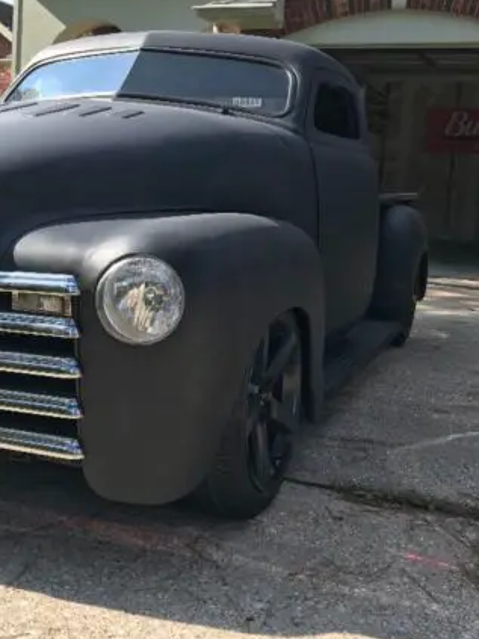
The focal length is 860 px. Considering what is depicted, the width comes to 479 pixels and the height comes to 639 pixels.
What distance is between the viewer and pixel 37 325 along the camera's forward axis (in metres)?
2.55

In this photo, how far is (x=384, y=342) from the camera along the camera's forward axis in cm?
525

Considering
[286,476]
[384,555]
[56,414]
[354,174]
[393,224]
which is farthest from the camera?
[393,224]

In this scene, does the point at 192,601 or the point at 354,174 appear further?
the point at 354,174

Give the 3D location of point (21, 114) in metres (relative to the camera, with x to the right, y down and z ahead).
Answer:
(-0.91, -0.86, 3.51)

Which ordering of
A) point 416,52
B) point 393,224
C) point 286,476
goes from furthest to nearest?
point 416,52 → point 393,224 → point 286,476

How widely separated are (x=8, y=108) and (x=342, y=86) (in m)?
1.93

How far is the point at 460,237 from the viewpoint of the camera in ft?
57.2

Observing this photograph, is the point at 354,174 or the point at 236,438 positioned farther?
the point at 354,174

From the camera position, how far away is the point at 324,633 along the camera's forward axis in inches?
101

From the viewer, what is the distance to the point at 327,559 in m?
3.01

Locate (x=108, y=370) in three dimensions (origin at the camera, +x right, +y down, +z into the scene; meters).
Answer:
(-0.39, 0.15, 2.57)

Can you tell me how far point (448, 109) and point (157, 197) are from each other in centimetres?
1508

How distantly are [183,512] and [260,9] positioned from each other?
8.13m

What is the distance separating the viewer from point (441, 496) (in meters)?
3.65

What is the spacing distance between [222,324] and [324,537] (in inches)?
38.8

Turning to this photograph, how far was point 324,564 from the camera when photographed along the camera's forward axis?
298 centimetres

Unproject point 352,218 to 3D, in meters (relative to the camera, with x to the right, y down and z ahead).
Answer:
(0.60, -0.53, 4.52)

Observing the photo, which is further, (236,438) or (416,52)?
(416,52)

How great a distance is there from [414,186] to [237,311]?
15.5 meters

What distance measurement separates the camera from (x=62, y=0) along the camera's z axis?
13.8 metres

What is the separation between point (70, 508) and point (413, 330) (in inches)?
188

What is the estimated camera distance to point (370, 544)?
3.16 metres
